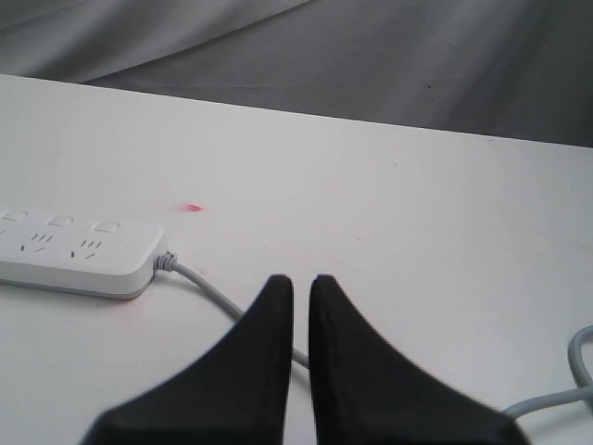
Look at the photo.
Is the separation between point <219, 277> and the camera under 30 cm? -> No
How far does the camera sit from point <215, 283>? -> The depth of point <215, 283> is 38.5 cm.
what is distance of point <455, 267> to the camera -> The distance between the camera and point <455, 267> comes out to 42.1 cm.
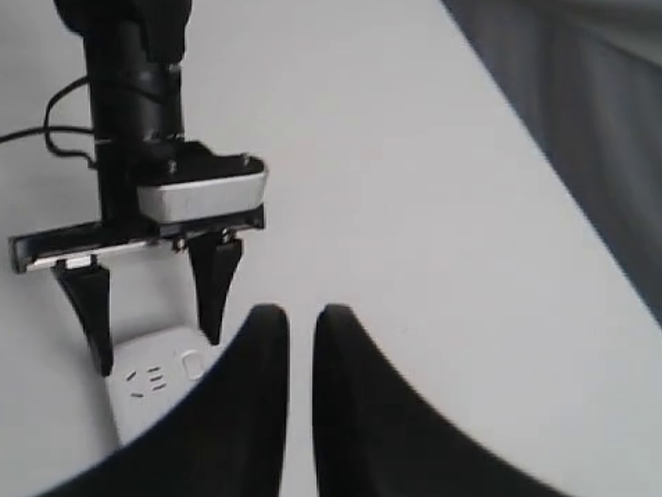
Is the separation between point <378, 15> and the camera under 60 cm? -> No
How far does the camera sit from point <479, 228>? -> The depth of point <479, 228> is 62.2 cm.
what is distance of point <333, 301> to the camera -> The distance between the camera and point <333, 301> comes out to 54.6 cm.
